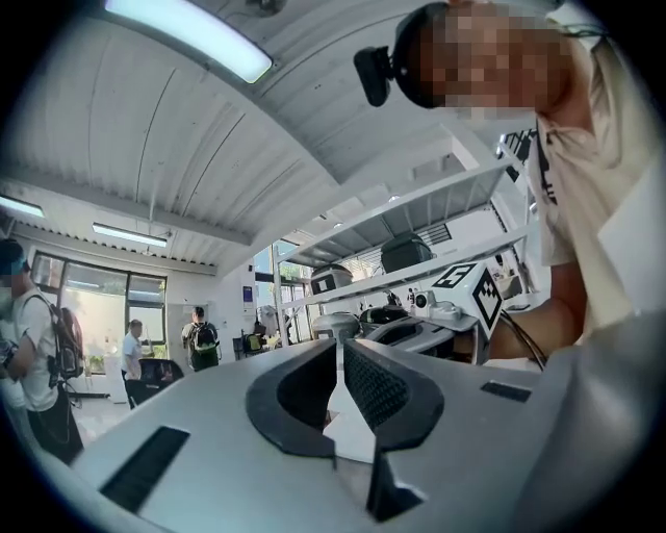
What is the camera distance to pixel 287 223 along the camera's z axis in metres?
2.34

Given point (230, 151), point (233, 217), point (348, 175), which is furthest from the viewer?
point (233, 217)

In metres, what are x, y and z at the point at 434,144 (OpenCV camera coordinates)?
(1.064, -1.321, 1.282)

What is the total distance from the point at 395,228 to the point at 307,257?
2.911 feet

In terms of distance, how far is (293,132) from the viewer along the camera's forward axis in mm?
1165

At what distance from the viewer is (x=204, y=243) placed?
8.625 feet

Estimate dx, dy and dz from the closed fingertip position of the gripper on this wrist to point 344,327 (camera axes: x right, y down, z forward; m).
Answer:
(0.062, 0.441, 1.094)

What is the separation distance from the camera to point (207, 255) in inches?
122.52

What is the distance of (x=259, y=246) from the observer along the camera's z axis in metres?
2.75

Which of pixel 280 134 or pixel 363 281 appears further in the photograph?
pixel 280 134

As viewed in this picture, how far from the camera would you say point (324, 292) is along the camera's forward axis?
1.33m

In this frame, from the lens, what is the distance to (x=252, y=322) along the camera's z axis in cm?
418.6

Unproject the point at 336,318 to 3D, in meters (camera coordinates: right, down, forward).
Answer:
(0.003, 0.417, 1.211)

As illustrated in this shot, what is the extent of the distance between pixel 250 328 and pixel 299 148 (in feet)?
15.05

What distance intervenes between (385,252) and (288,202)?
5.840 ft

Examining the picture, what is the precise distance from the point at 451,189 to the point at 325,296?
1.15m

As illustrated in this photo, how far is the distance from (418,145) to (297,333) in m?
6.35

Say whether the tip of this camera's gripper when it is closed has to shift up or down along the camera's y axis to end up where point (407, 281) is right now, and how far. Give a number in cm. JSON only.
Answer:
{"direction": "down", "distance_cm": 8.7}

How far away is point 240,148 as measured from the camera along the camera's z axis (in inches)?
48.64

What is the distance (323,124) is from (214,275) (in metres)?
4.31

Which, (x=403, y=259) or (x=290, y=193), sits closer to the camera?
(x=403, y=259)

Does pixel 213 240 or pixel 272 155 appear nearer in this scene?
pixel 272 155

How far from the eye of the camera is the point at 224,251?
3142 millimetres

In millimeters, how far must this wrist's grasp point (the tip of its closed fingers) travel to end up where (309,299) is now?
1078

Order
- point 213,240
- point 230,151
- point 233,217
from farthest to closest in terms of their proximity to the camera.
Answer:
point 213,240 > point 233,217 > point 230,151

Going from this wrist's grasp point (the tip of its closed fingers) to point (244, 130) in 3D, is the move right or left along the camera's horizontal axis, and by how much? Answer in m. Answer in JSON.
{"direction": "left", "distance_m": 0.873}

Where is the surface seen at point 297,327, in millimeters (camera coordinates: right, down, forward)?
(-1537, 2428, 5829)
